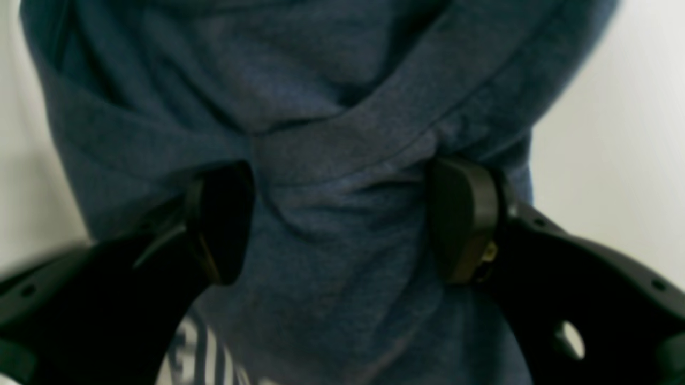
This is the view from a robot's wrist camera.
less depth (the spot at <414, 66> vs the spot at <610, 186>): The spot at <414, 66>.
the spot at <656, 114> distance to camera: 11.0 centimeters.
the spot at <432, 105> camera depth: 9.4 centimeters.
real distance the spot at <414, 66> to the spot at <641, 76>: 9.1 centimeters.
